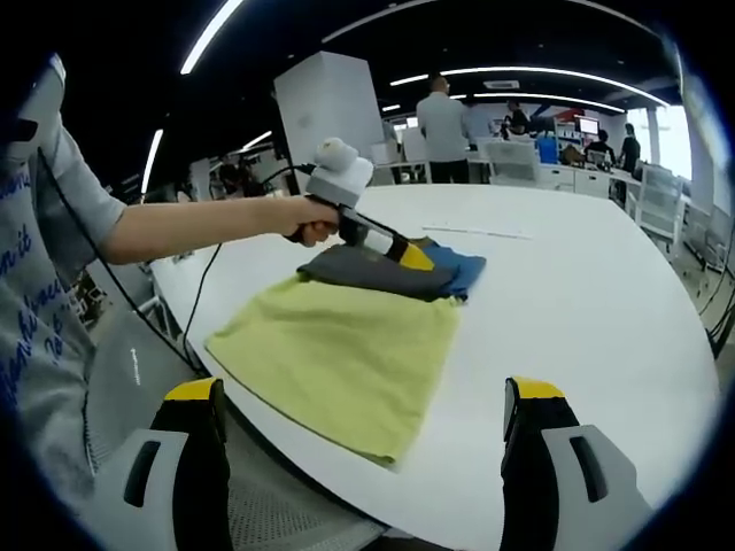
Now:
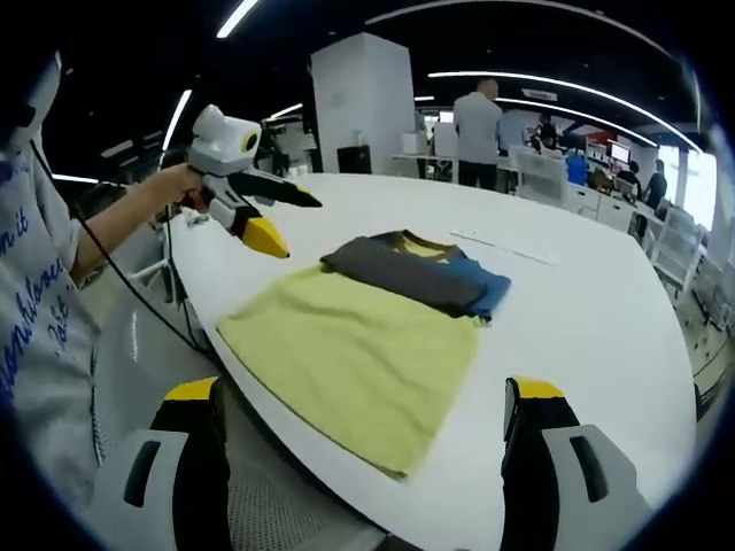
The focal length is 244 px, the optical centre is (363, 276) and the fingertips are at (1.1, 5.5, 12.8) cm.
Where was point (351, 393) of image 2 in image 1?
[333, 386]
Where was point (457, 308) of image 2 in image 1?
[432, 292]
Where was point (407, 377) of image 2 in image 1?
[387, 364]
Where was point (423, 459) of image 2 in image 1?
[410, 442]
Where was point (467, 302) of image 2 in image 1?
[441, 285]
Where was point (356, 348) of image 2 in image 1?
[336, 345]
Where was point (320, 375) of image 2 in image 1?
[303, 375]
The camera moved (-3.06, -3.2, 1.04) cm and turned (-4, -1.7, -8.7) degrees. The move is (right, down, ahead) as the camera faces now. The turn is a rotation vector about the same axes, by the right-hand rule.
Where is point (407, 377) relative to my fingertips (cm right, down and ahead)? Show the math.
Same point in image 1: (387, 364)
Lens distortion: too large to triangulate
Depth by eye ≈ 26.4 cm
Right of the camera ≈ 5.1 cm
Down from the camera ≈ 11.8 cm
Offset = (right, down, depth) − fingertips = (5.1, 11.8, 26.4) − (1.1, 5.5, 12.8) = (4.0, 6.3, 13.6) cm
If I closed now, would that point be between the fingertips? no
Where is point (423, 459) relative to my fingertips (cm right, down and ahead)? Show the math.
Same point in image 1: (410, 442)
Lens distortion: too large to triangulate
Depth by eye ≈ 17.7 cm
Right of the camera ≈ 5.6 cm
Down from the camera ≈ 17.5 cm
Offset = (right, down, depth) − fingertips = (5.6, 17.5, 17.7) − (1.1, 5.5, 12.8) = (4.5, 12.0, 4.9) cm
If I closed now, would that point be between the fingertips? no
